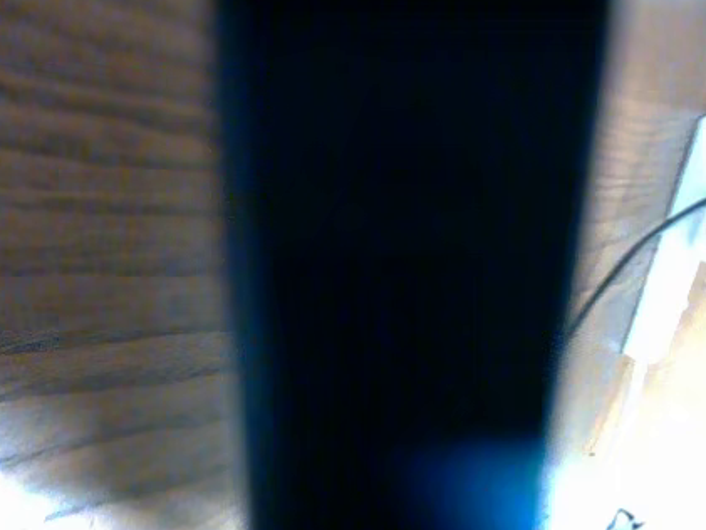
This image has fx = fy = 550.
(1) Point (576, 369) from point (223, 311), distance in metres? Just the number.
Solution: 0.300
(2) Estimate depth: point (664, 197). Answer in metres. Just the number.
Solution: 0.395
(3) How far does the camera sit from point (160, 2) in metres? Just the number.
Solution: 0.085
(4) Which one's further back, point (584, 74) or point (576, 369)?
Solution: point (576, 369)
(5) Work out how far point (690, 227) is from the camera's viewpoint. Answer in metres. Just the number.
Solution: 0.401
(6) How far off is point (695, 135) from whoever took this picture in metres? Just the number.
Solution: 0.398
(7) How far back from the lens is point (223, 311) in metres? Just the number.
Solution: 0.115
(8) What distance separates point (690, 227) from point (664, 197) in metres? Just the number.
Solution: 0.033
